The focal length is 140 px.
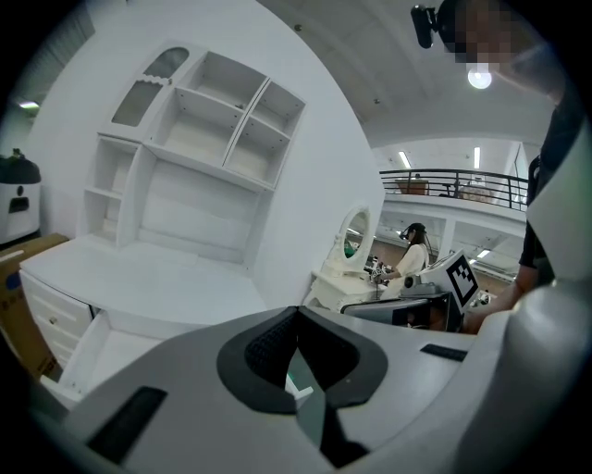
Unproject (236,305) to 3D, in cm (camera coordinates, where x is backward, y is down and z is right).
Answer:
(-48.4, 25.9, -22.6)

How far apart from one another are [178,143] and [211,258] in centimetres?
72.8

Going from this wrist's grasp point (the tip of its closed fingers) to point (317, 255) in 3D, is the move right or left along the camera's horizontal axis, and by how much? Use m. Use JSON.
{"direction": "right", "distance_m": 0.210}

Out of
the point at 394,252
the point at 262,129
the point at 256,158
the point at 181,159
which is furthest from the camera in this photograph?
the point at 394,252

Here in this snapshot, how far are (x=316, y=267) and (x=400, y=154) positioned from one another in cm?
579.2

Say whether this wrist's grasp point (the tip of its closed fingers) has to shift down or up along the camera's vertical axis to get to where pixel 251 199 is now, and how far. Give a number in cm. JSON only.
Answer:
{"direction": "up", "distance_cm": 30.7}

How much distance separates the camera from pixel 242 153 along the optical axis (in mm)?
785

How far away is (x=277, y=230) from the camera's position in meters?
1.041

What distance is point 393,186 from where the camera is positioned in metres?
3.832

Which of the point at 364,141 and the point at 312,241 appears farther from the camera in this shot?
the point at 364,141

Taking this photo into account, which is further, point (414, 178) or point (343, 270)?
point (414, 178)

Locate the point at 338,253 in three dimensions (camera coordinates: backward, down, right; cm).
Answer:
(-144.2, 16.5, 45.4)

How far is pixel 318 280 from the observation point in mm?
1283

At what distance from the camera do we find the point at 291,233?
44.13 inches

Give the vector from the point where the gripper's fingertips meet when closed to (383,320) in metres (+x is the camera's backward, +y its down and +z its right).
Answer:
(-0.012, 0.035, 0.086)

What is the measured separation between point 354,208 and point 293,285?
1051 mm

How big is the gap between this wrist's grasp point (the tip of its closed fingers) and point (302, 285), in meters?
1.277

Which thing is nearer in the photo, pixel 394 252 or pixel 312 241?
pixel 312 241

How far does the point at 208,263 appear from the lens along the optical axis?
2.390 ft

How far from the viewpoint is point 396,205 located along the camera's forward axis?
134.45 inches

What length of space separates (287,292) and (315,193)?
918 millimetres

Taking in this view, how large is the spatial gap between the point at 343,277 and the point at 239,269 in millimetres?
1079

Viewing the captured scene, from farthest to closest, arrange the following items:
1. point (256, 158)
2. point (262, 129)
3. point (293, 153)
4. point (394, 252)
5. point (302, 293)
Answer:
point (394, 252) → point (302, 293) → point (293, 153) → point (256, 158) → point (262, 129)

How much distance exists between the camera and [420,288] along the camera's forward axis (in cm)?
15.5

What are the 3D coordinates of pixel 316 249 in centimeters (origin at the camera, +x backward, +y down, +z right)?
(-131.7, 11.3, 20.5)

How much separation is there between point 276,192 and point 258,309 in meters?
0.576

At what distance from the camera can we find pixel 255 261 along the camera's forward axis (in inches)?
29.92
